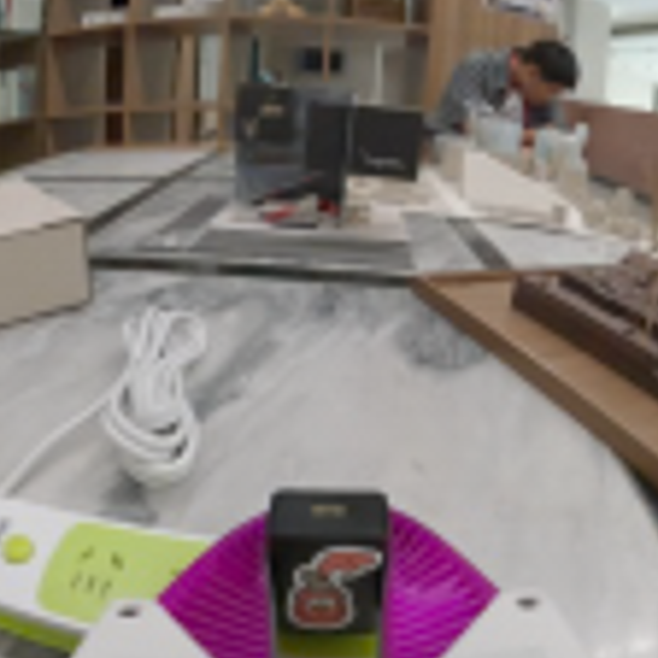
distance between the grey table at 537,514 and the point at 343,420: 14.0 cm
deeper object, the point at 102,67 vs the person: the point at 102,67
